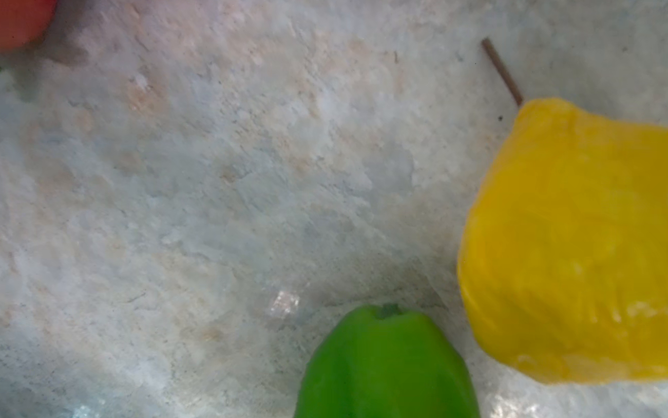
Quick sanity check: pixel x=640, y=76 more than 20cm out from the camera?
Nope

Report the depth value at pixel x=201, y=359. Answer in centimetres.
12.1cm

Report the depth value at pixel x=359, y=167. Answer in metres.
0.107m

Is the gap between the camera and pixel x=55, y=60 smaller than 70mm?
Nope

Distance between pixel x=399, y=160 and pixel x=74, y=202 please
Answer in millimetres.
109mm

